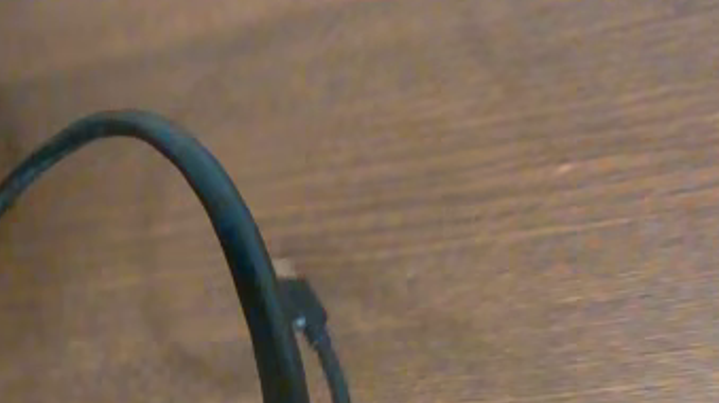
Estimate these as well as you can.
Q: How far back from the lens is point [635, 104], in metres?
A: It's 0.250 metres away.
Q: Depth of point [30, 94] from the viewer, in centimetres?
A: 30.0 centimetres.
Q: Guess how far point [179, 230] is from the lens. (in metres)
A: Its depth is about 0.269 metres.
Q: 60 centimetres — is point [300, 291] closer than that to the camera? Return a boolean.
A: True
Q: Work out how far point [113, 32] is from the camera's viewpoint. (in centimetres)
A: Maybe 30.0 centimetres.
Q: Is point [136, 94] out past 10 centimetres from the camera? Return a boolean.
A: True
